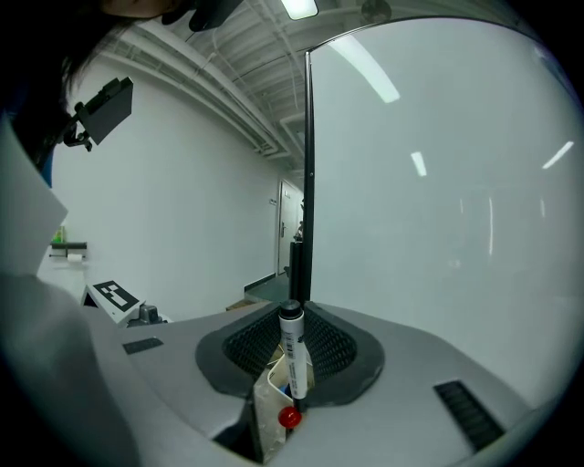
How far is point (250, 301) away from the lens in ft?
5.829

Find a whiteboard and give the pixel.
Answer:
[439,201]

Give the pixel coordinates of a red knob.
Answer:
(290,417)

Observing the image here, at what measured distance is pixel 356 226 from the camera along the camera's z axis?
0.584 ft

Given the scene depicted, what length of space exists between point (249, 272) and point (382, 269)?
202.9 centimetres

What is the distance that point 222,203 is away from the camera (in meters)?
1.490

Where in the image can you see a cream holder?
[267, 401]

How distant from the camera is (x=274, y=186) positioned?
2518 millimetres

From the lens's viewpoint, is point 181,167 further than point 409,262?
Yes

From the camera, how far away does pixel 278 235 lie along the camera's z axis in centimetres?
271.6

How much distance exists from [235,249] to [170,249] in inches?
32.16

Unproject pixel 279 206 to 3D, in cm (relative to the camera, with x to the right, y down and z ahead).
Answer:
(-25.4, -52.6, 269.4)

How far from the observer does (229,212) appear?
1.602m

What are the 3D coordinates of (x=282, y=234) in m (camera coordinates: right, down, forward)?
(-0.208, 0.037, 2.834)

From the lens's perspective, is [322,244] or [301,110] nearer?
[322,244]

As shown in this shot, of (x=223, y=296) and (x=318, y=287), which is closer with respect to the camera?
(x=318, y=287)

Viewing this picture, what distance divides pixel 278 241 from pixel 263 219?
2.120ft

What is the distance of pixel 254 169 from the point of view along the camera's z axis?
6.471 feet

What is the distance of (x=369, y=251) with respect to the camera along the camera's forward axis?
166mm

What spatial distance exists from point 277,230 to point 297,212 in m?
1.059
